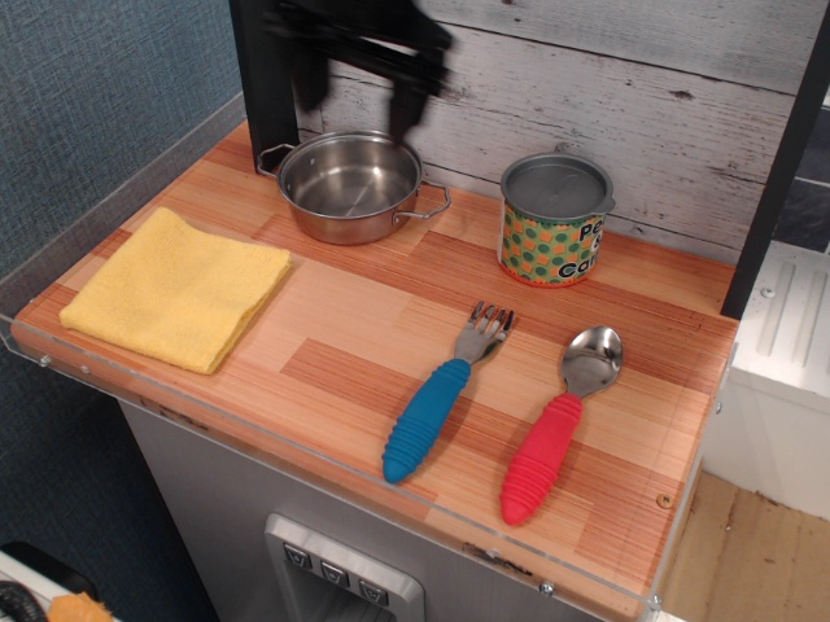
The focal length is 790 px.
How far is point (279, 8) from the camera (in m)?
0.394
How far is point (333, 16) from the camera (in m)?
0.368
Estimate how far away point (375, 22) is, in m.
0.367
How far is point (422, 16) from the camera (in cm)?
37.3
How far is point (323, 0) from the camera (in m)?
0.364
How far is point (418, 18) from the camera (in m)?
0.371
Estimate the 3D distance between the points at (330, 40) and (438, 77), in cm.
6.0
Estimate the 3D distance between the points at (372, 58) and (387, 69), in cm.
0.9
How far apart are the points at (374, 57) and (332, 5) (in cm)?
3.2
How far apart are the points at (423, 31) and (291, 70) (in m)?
0.079
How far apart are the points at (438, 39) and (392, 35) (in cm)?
2.2
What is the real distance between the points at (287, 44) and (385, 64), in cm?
5.2
